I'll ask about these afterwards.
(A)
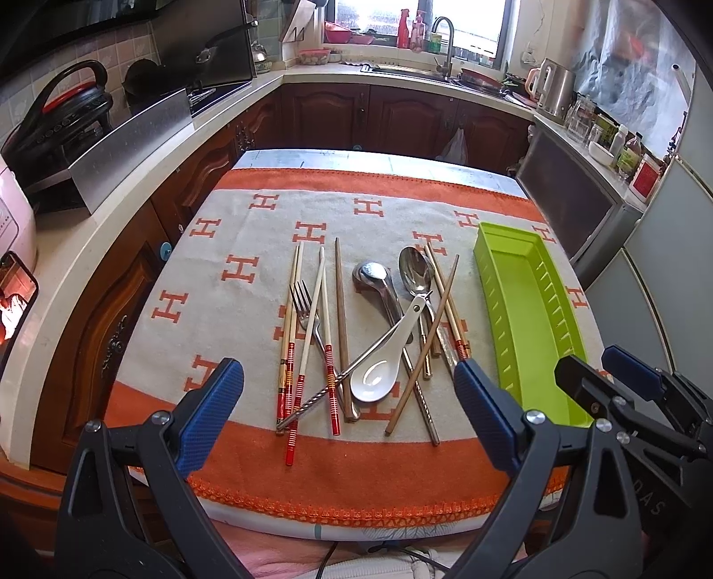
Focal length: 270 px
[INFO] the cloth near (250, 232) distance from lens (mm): 386
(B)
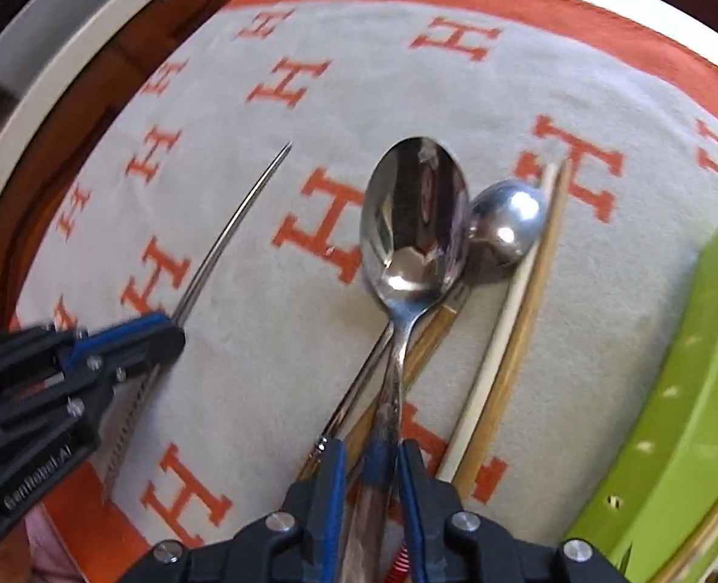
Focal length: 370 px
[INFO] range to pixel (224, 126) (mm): 213
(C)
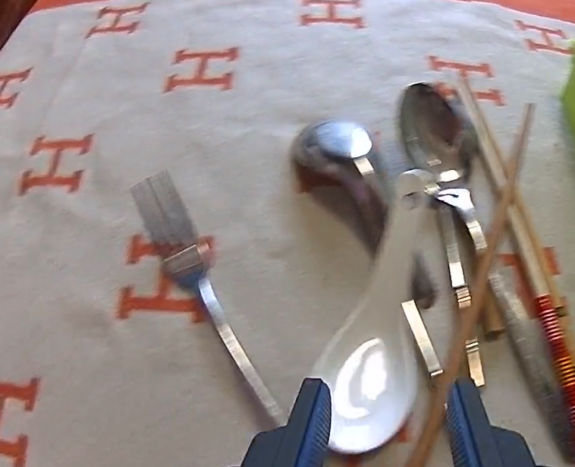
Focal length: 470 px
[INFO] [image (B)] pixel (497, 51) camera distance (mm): 174
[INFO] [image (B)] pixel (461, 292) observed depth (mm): 133
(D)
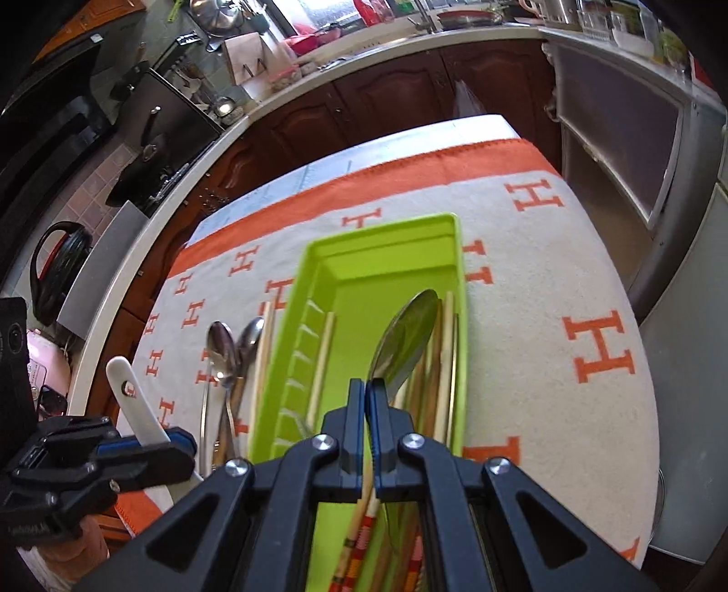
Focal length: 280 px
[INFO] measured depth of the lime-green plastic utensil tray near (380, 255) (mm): 208
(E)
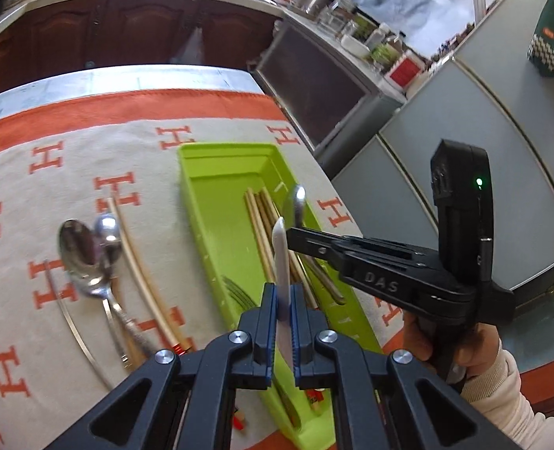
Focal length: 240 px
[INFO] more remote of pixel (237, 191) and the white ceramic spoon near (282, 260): pixel (237, 191)
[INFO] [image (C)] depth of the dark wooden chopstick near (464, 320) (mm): 194
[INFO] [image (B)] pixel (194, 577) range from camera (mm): 54
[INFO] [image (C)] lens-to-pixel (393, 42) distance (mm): 304
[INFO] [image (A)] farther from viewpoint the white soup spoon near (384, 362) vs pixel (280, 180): pixel (280, 180)
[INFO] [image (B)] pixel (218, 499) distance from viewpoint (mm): 138
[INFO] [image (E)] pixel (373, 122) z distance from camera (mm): 653
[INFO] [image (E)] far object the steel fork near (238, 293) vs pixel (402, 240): pixel (402, 240)
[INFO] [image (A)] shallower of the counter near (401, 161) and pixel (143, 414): pixel (143, 414)
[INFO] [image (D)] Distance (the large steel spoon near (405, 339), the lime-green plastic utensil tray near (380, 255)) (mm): 93
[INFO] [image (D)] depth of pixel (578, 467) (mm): 102
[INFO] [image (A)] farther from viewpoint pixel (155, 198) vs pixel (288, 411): pixel (155, 198)
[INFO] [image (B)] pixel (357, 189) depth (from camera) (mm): 165
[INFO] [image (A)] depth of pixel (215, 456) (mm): 197
